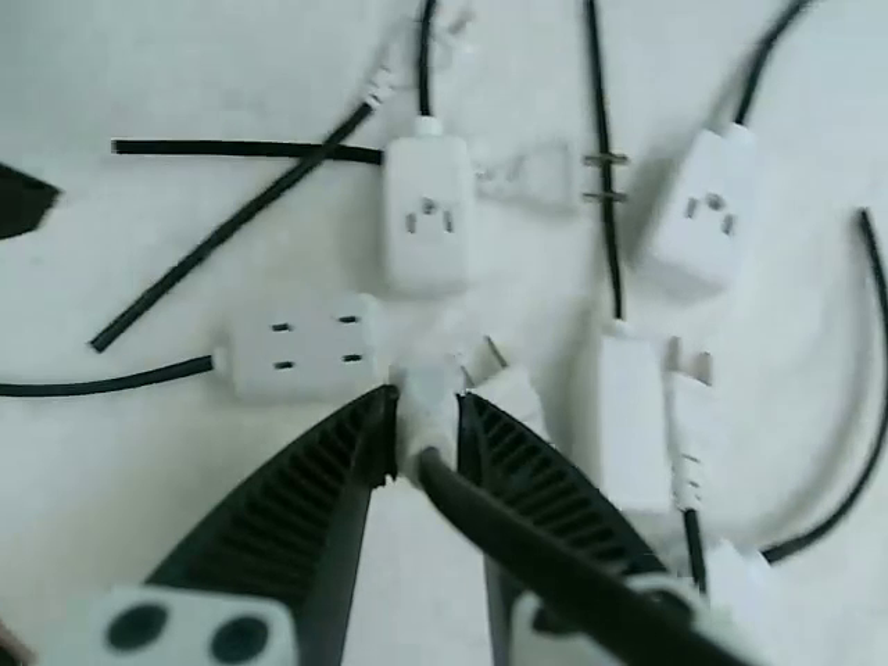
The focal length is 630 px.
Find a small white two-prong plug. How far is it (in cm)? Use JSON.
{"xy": [426, 379], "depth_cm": 13.4}
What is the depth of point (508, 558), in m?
0.074
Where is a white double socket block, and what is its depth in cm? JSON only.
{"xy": [299, 354], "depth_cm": 21.4}
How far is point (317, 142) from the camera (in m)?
0.233
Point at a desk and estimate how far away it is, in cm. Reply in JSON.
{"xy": [140, 486], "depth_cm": 20.7}
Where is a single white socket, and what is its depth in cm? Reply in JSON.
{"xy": [426, 214], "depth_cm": 19.9}
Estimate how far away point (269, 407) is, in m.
0.211
